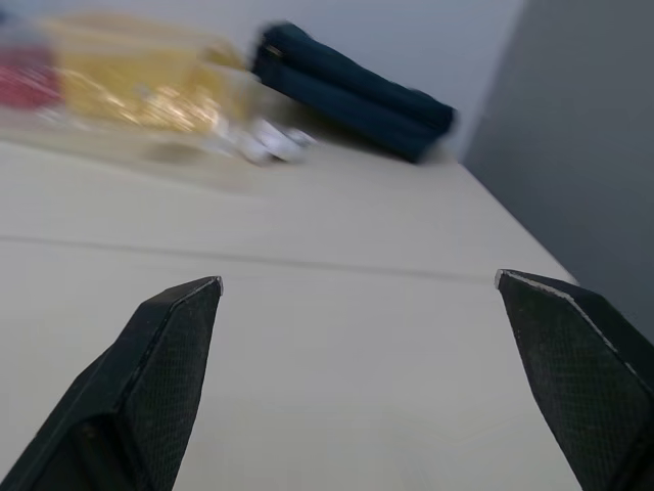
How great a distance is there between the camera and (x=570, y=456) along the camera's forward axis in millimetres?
72

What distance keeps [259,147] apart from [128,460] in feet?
1.069

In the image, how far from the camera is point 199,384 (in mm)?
86

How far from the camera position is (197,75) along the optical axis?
1.209 ft

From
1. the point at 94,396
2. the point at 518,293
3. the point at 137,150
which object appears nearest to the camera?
the point at 94,396

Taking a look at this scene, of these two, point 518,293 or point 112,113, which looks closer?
point 518,293

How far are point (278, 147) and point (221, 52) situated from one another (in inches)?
6.02

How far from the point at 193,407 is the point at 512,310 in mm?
76

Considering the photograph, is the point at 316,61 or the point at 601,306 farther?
the point at 316,61

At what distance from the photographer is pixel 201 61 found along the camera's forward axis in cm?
37.4

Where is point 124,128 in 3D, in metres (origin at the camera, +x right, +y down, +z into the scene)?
(-0.179, -0.102, 0.344)

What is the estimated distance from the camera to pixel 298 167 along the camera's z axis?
0.384 m

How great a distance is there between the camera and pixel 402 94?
0.424 m

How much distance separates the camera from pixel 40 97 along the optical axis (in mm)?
344

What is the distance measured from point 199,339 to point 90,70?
1.218 feet

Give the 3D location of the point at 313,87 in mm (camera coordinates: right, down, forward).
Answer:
(-17, -167, 418)

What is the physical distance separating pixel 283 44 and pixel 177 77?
11.6 cm

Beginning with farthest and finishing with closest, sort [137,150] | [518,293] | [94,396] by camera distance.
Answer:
1. [137,150]
2. [518,293]
3. [94,396]

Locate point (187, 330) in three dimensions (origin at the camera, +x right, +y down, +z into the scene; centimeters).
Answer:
(-2.8, 1.7, 7.9)

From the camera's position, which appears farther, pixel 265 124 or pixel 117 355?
pixel 265 124

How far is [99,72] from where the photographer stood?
0.354 m

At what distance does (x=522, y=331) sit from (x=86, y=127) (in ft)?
1.217

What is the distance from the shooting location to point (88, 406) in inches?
2.22
